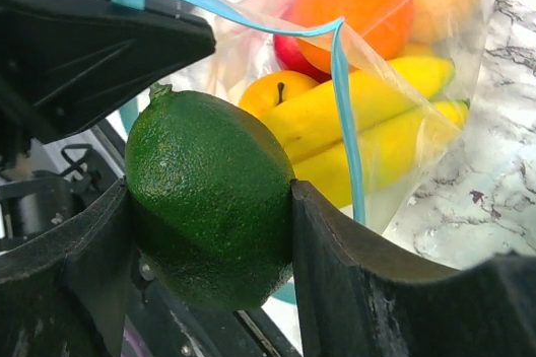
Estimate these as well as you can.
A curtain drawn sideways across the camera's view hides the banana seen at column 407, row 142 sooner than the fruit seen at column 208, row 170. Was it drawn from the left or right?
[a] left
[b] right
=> b
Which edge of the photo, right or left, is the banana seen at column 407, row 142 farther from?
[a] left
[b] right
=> a
